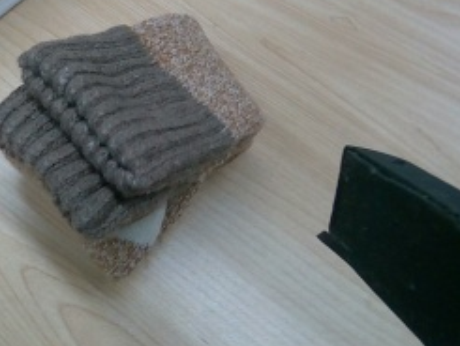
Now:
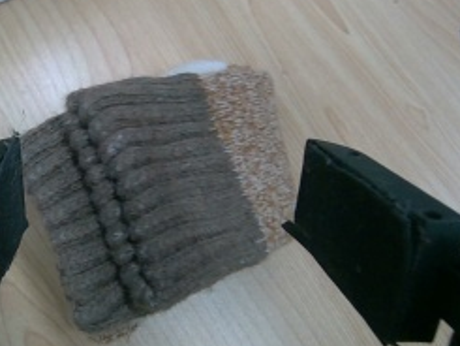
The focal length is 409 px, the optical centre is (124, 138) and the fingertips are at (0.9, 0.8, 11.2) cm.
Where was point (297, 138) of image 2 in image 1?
[246, 71]
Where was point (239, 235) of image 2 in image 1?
[202, 128]
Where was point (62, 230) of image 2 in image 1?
[45, 158]
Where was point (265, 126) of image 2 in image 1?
[199, 49]
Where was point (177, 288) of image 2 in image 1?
[153, 165]
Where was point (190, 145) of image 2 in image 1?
[136, 74]
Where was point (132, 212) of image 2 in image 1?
[95, 120]
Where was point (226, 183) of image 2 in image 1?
[178, 96]
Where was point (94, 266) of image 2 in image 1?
[80, 177]
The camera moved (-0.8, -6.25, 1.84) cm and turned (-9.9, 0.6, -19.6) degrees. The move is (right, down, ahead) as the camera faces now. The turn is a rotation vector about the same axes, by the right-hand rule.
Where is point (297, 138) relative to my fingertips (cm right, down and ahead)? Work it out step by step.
Same point in image 1: (246, 71)
Lens distortion: small
With the camera's turn undone = (246, 71) rotated by (9.9, -0.6, 19.6) degrees = (274, 44)
Disparity in y = 44 − 138 = -94 px
Pixels from centre = 44 − 138 = -94 px
Depth = (focal length × move down − pixels from centre × move ahead) / disparity = (409 × (-6.25) − (-94) × 1.84) / (-94) = (-2556.25 − (-172.96)) / (-94) = -2383.29 / (-94) = 25.4 cm
Right of the camera = (x − centre x) × depth / focal length = (297 − 124) × 25.4 / 409 = 10.7 cm
Down from the camera = (y − centre y) × depth / focal length = (138 − 138) × 25.4 / 409 = 0.0 cm
From the fingertips = (right, down, depth) − fingertips = (10.7, 0.0, 25.4) − (0.9, 0.8, 11.2) = (9.8, -0.8, 14.2) cm
Would closing now pinch that exact spot? no
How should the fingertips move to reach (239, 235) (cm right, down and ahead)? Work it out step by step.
Same point in image 1: (202, 128)
Lens distortion: small
With the camera's turn undone = (202, 128) rotated by (9.9, -0.6, 19.6) degrees = (210, 84)
Disparity in y = 84 − 235 = -151 px
Pixels from centre = 84 − 138 = -54 px
Depth = (focal length × move down − pixels from centre × move ahead) / disparity = (409 × (-6.25) − (-54) × 1.84) / (-151) = (-2556.25 − (-99.36)) / (-151) = -2456.89 / (-151) = 16.3 cm
Right of the camera = (x − centre x) × depth / focal length = (239 − 124) × 16.3 / 409 = 4.6 cm
Down from the camera = (y − centre y) × depth / focal length = (235 − 138) × 16.3 / 409 = 3.9 cm
From the fingertips = (right, down, depth) − fingertips = (4.6, 3.9, 16.3) − (0.9, 0.8, 11.2) = (3.7, 3.1, 5.1) cm
Would closing now pinch that exact spot? no
